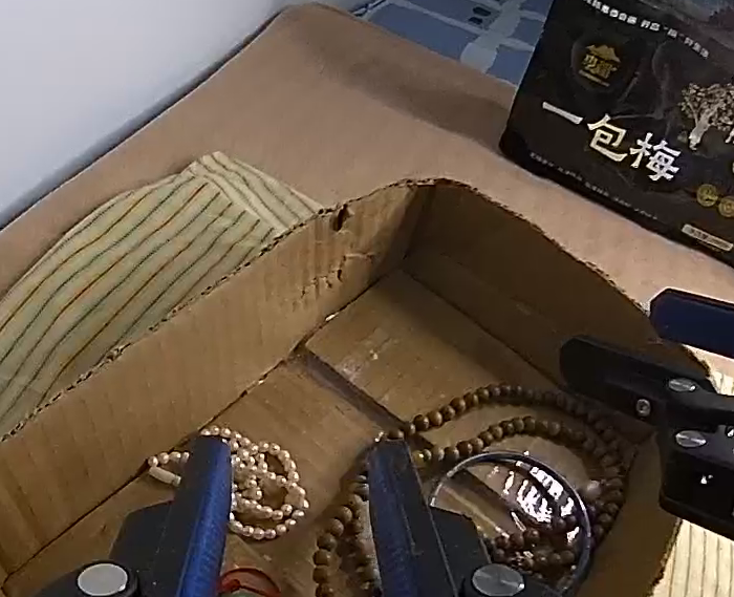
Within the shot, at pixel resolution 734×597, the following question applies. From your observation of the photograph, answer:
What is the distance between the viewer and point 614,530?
238mm

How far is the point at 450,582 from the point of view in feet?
0.27

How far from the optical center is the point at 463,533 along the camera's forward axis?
0.307ft

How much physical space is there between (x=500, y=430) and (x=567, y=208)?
22.7 centimetres

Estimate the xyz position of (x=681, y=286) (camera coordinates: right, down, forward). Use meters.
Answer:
(0.219, -0.008, 0.413)

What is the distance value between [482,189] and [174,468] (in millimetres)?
285

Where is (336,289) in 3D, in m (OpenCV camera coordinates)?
(-0.014, -0.004, 0.288)

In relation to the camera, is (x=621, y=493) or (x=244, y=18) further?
(x=244, y=18)

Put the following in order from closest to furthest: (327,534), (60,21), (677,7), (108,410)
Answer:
(108,410)
(327,534)
(60,21)
(677,7)

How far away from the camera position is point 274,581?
206 mm

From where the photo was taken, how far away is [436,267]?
1.049ft

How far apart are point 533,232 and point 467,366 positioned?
6.8 cm

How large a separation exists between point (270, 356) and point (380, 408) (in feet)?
0.17

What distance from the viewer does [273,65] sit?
0.47 meters

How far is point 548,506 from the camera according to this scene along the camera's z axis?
0.824ft

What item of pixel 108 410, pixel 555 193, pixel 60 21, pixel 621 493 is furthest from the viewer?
pixel 555 193

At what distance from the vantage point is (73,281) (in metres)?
0.27

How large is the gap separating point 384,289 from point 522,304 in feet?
0.22

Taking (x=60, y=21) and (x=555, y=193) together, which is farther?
(x=555, y=193)

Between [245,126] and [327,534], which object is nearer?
[327,534]

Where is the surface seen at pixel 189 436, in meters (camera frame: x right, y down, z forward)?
(-0.067, 0.053, 0.238)

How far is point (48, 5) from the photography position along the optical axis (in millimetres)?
276
